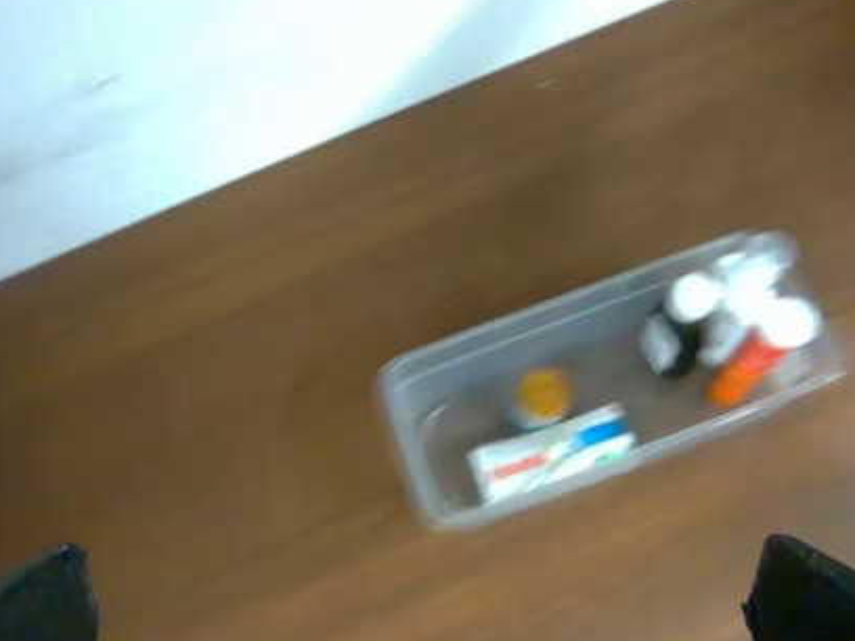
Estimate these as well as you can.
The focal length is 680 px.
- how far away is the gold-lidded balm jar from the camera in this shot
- about 21.0 inches
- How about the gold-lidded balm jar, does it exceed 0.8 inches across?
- yes
